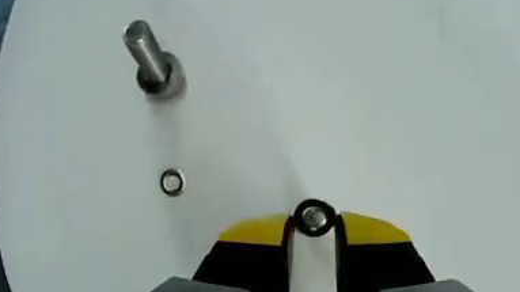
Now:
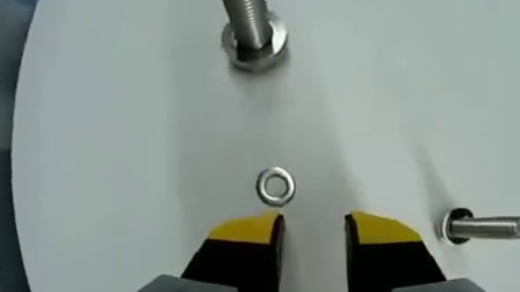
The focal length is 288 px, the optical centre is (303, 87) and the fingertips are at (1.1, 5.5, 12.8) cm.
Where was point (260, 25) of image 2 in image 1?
[159, 66]
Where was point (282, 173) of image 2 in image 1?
[178, 172]
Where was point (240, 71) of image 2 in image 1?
[151, 97]
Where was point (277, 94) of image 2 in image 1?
[178, 115]
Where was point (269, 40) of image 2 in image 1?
[168, 75]
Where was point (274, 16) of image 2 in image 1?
[173, 57]
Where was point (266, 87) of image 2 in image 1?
[170, 109]
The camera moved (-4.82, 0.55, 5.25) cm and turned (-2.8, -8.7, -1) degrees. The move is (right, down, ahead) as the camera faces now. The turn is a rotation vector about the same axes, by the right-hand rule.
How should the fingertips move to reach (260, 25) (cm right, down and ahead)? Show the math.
Same point in image 1: (159, 66)
Lens distortion: too large to triangulate
Depth ~ 13.4 cm
Right of the camera ~ -2.1 cm
Down from the camera ~ -3.0 cm
Offset = (right, down, depth) - fingertips = (-2.1, -3.0, 13.4) - (1.1, 5.5, 12.8) = (-3.2, -8.5, 0.6) cm
Would the fingertips close on that exact spot? no
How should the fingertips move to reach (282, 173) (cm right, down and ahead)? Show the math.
Same point in image 1: (178, 172)
Lens distortion: too large to triangulate
Depth ~ 13.9 cm
Right of the camera ~ -1.1 cm
Down from the camera ~ 4.3 cm
Offset = (right, down, depth) - fingertips = (-1.1, 4.3, 13.9) - (1.1, 5.5, 12.8) = (-2.2, -1.2, 1.1) cm
Would the fingertips close on that exact spot? maybe
